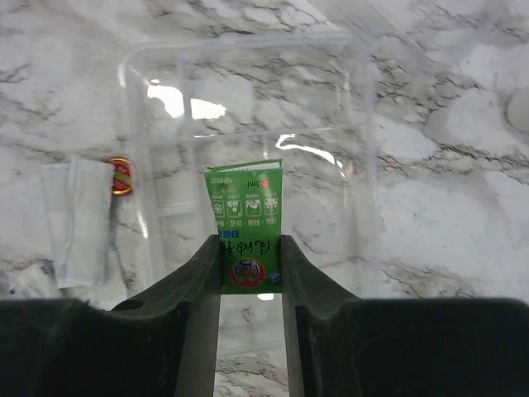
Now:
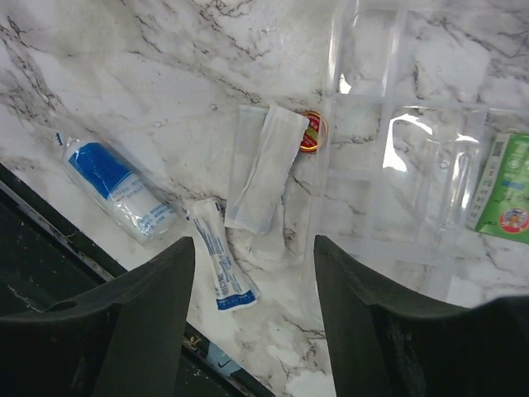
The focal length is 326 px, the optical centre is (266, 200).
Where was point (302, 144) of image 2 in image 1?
[114, 189]
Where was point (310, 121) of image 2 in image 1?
[116, 166]
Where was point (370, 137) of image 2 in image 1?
[178, 169]
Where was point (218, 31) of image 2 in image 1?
[2, 98]
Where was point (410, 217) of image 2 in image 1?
hidden
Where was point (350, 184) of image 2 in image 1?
[173, 214]
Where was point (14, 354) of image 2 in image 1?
on the gripper
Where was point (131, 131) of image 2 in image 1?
out of view
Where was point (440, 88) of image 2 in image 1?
[222, 115]
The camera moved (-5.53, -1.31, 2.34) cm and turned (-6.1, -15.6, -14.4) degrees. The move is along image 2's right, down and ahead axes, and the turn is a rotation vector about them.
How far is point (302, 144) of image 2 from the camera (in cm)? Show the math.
In image 1: (114, 189)
Lens distortion: small
Without the rotation = (114, 189) rotated by (6.1, 15.6, 14.4) degrees = (221, 132)
Parallax in x = 221 - 302 = -81 px
Pixels from centre = 221 - 266 = -45 px
Depth = (focal length * move right - pixels from centre * move ahead) / parallax = (326 * (-5.53) - (-45) * 2.34) / (-81) = (-1802.78 - (-105.3)) / (-81) = -1697.48 / (-81) = 21.0 cm
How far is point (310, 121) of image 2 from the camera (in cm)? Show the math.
In image 1: (116, 166)
Lens distortion: small
Without the rotation = (116, 166) rotated by (6.1, 15.6, 14.4) degrees = (227, 111)
Parallax in x = 227 - 310 = -83 px
Pixels from centre = 227 - 266 = -39 px
Depth = (focal length * move right - pixels from centre * move ahead) / parallax = (326 * (-5.53) - (-39) * 2.34) / (-83) = (-1802.78 - (-91.26)) / (-83) = -1711.52 / (-83) = 20.6 cm
